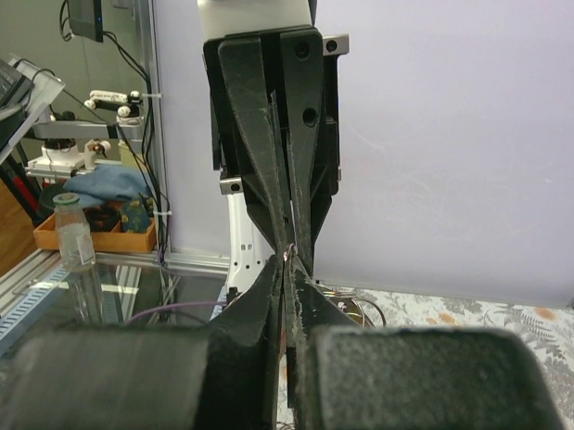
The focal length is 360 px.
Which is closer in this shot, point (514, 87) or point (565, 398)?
point (565, 398)

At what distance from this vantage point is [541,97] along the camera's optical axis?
682mm

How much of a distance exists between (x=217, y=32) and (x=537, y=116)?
0.74 metres

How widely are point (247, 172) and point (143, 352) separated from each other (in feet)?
0.61

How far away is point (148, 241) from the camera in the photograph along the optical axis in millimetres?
859

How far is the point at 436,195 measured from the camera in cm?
78.4

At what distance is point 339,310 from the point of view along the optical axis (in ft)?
0.29

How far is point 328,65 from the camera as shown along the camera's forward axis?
208 mm

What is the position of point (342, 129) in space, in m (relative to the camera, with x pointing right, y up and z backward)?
(0.113, 0.174, -0.739)

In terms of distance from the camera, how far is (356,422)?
0.096 feet

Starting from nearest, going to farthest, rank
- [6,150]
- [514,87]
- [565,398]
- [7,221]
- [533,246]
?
[6,150] → [565,398] → [514,87] → [533,246] → [7,221]

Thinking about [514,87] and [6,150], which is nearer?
[6,150]

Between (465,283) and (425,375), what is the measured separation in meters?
0.95

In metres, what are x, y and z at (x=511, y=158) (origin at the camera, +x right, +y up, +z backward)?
(0.459, 0.115, -0.736)

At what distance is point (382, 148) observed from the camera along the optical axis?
2.460 ft

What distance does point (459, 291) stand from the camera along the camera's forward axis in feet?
2.90

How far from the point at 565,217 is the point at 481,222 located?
17.4 cm

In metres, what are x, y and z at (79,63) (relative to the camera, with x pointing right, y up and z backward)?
(-1.256, 0.917, -2.176)

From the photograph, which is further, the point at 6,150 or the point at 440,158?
the point at 440,158

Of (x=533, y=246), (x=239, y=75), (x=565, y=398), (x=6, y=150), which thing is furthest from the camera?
(x=533, y=246)

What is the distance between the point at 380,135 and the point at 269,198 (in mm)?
615

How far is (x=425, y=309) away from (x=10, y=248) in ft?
7.32

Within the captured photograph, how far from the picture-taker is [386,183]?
783 mm
